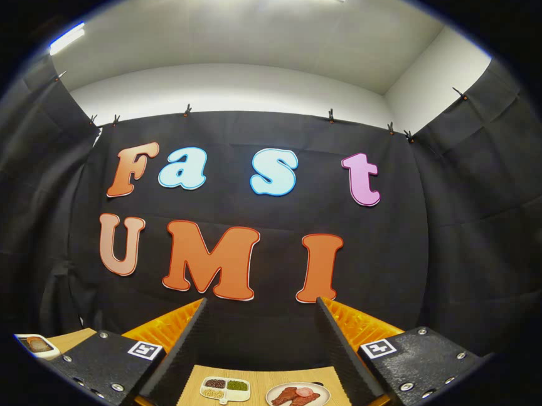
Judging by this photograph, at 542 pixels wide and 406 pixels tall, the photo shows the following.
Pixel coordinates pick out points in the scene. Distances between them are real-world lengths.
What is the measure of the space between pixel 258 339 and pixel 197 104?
1.728 m

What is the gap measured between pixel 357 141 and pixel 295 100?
94.7 centimetres

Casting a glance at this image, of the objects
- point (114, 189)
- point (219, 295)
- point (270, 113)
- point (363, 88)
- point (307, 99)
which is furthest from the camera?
point (363, 88)

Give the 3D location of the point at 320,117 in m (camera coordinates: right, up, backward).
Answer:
(0.251, 0.503, -0.946)

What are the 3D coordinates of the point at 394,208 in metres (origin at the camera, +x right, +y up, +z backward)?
(0.521, -0.017, -0.760)

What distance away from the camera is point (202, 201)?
28.53 inches

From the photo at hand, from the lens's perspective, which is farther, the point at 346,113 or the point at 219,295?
the point at 346,113

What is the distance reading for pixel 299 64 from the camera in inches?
64.46

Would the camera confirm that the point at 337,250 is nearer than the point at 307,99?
Yes

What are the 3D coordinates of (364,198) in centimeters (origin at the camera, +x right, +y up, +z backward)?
(37.3, 2.6, -76.1)

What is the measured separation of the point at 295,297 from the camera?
619 millimetres

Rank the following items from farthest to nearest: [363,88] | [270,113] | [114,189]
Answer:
[363,88] → [270,113] → [114,189]

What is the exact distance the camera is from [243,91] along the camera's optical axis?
4.864 feet

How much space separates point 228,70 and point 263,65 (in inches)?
15.25

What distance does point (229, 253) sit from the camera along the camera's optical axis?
655 mm

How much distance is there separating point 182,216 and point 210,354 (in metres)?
0.622

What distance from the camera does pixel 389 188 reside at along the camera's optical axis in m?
0.796

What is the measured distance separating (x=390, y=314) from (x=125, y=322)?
112.4 centimetres

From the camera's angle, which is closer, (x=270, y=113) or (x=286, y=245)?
(x=286, y=245)

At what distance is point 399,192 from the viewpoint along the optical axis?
2.604 feet

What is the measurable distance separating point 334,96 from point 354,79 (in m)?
0.501

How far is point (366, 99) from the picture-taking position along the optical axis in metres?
1.727

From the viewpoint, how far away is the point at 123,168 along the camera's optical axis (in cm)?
80.1
